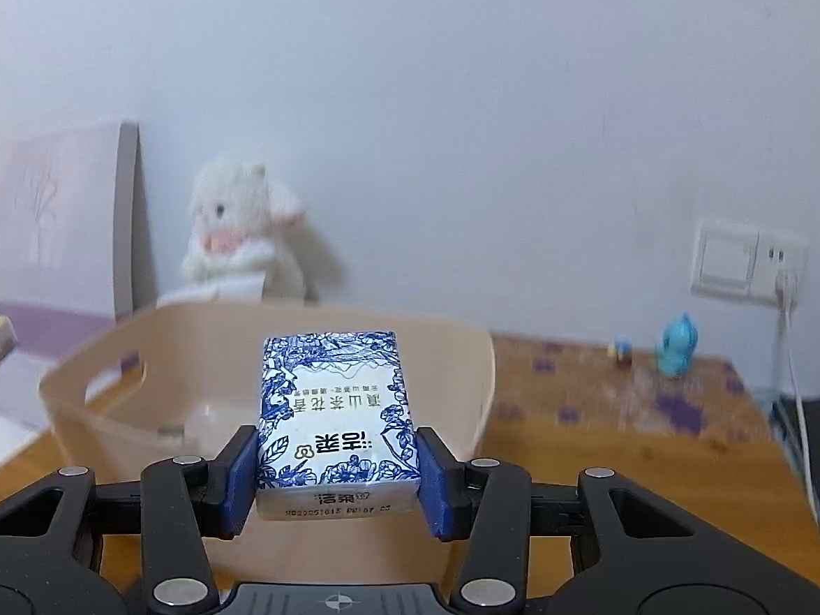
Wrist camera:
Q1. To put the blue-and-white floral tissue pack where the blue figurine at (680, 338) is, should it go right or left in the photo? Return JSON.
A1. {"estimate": "right"}

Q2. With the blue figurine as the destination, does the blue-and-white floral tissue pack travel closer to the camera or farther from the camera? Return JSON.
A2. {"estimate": "farther"}

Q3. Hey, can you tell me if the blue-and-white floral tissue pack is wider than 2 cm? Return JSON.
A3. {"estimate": true}

